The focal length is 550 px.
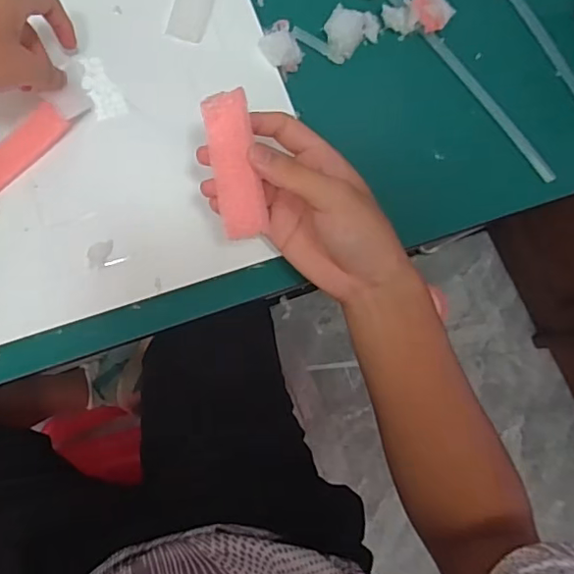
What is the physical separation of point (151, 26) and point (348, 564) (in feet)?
1.547

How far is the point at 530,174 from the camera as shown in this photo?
471 millimetres

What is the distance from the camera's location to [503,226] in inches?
50.44

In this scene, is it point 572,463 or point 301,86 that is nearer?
point 301,86

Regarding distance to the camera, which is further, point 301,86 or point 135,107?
point 301,86

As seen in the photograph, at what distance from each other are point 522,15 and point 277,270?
30.4cm

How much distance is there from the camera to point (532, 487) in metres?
1.269

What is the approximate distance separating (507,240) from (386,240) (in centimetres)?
100.9

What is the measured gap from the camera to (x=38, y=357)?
0.363m

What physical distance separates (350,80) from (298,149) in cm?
13.0

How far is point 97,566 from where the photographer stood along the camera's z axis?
0.453 metres

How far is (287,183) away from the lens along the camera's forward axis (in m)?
0.335

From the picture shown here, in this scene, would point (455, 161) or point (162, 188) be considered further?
point (455, 161)

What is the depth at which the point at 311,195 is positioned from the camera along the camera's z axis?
0.336 meters

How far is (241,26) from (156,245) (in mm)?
193

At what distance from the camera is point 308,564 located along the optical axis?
0.432 meters

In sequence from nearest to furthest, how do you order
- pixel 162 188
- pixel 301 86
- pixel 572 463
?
pixel 162 188 → pixel 301 86 → pixel 572 463

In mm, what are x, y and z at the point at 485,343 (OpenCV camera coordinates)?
(394, 116, 1274)

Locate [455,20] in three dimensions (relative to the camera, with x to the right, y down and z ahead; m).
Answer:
(0.130, -0.220, 0.481)

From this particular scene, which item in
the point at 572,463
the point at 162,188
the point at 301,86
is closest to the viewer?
the point at 162,188

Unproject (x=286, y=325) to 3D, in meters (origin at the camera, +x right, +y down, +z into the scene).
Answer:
(-0.016, 0.078, 1.169)

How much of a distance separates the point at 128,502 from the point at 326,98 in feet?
1.354

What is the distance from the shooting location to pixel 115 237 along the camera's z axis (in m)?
0.385
